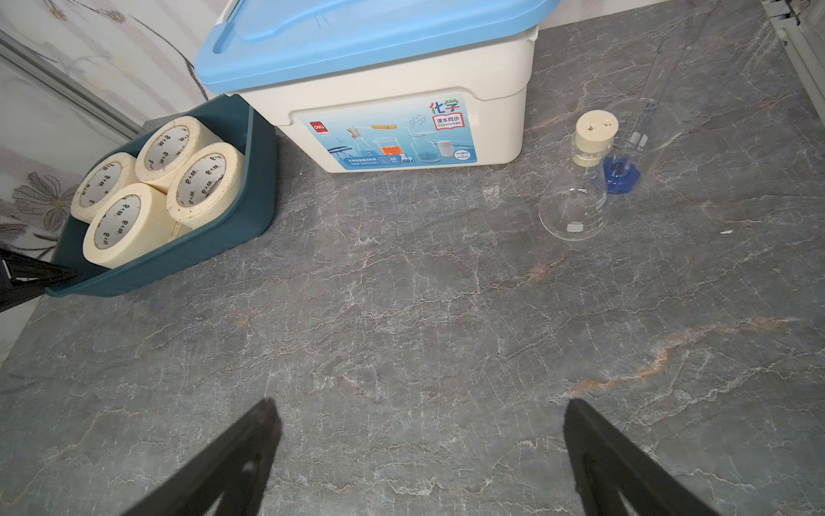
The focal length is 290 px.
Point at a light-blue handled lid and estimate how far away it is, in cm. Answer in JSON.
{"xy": [276, 41], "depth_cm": 25.5}
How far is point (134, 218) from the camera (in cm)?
40.7
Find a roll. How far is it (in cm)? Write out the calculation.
Position in the image: (184, 135)
Edge pixels: (141, 181), (201, 123)
Apparent size = √((201 - 141)² + (181 - 123)²) = 83 px
Real size ≈ 11.7 cm
Depth = focal length · real size / apparent size = 290 · 11.7 / 83 = 40.9 cm
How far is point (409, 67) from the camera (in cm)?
23.0
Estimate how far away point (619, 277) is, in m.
0.262
